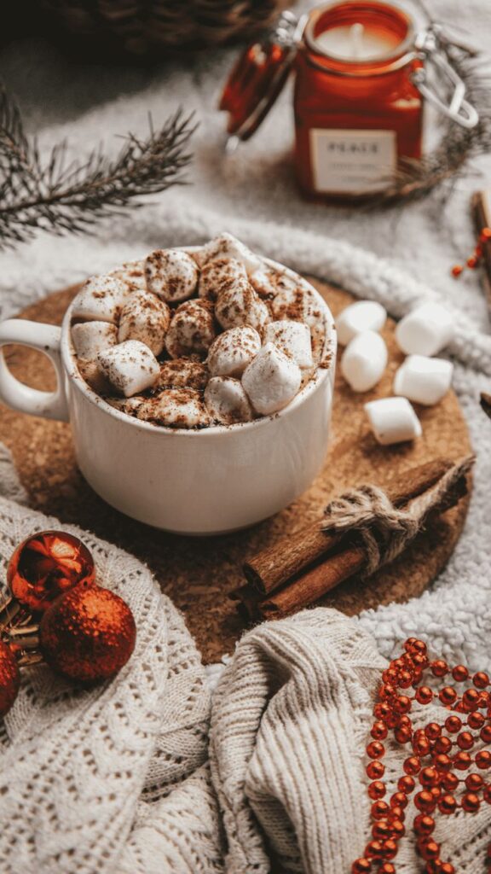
Please, the length of the cinnamon stick bundle at (339, 547) in mm? 94 millimeters.
Tell me the actual length of the jar lid at (259, 78). In mm, please. 63 millimeters.
What is the longest measurement of the hot chocolate at (198, 336) in mm? 84 millimeters.
What depth does the camera see the red glass ornament at (88, 633) at in mm? 435 millimeters.
Give me the width of the red glass ornament at (88, 633), please. In mm, please. 30 millimeters.
